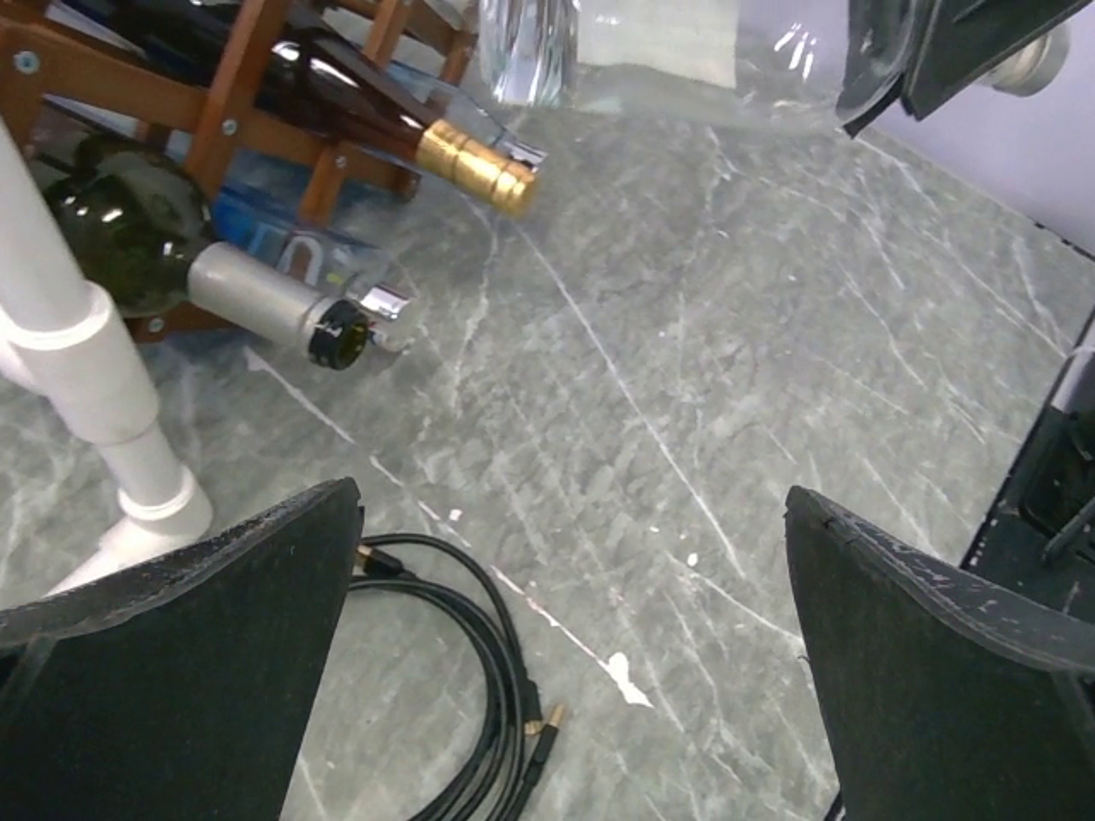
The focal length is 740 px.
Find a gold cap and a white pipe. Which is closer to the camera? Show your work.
Gold cap: pixel (488, 175), depth ≈ 40.2 cm
White pipe: pixel (40, 325), depth ≈ 24.5 cm
Comparison: 24.5 < 40.2
Answer: white pipe
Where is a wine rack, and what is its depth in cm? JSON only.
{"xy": [50, 60], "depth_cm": 26.1}
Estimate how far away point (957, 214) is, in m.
0.683
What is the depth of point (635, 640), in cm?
40.9
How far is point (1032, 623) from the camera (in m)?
0.080
